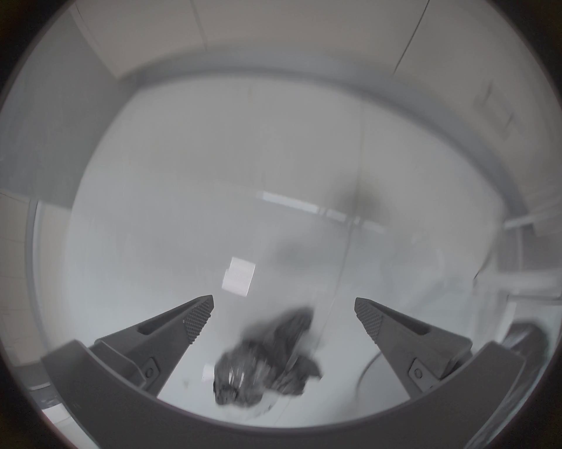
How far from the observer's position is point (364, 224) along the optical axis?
0.758 feet

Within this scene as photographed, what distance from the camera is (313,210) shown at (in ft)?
0.780

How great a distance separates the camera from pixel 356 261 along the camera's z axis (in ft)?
0.732

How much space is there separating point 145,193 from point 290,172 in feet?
0.973

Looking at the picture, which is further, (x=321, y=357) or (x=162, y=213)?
(x=162, y=213)

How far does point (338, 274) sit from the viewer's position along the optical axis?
22.1 cm

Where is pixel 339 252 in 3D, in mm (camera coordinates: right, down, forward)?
(94, 43, 227)

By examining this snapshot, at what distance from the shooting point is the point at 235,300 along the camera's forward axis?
0.216 metres

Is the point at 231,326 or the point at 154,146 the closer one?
the point at 231,326

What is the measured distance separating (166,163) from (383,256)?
449 millimetres

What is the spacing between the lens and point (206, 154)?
0.845ft

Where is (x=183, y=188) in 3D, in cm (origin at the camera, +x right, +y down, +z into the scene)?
(-17.9, -6.6, 24.7)

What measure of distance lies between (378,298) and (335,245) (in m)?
0.120

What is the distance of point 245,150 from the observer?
10.15 inches

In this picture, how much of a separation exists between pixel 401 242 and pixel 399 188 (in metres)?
0.104

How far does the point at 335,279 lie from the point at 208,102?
46.6cm

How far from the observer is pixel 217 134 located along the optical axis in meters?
0.265

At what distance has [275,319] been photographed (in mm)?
211

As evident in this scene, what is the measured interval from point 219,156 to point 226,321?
0.946ft

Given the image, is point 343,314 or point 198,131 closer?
point 343,314

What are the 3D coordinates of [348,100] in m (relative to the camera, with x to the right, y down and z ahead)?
(0.161, -0.292, 0.274)
